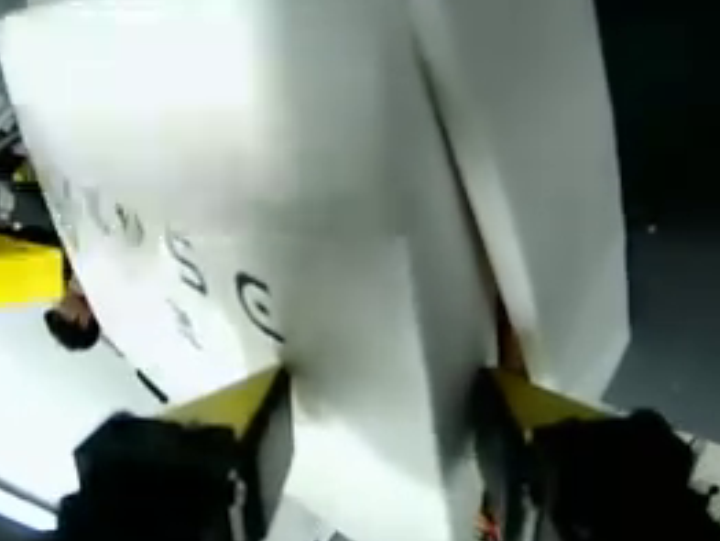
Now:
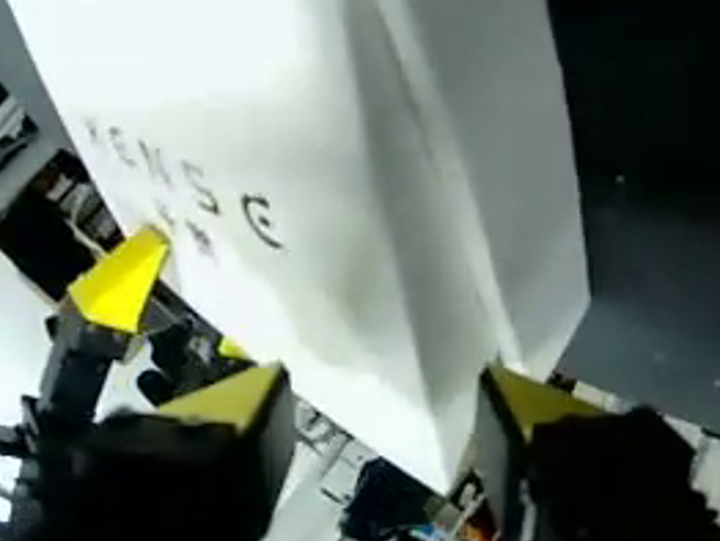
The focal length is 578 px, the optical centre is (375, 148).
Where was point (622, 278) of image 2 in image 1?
[645, 314]
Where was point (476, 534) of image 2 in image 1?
[481, 519]
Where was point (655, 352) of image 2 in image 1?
[673, 378]
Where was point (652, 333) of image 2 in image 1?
[672, 362]
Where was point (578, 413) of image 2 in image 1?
on the gripper
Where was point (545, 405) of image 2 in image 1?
on the gripper
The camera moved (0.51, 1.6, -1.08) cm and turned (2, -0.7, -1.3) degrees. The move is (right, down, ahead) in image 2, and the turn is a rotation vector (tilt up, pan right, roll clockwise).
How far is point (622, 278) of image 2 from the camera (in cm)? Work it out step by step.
Match in image 1: (645, 314)
Lens distortion: too large to triangulate
Depth: about 15.5 cm
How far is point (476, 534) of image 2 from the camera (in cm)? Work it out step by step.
Match in image 1: (481, 519)
Lens distortion: too large to triangulate
Depth: about 115.9 cm
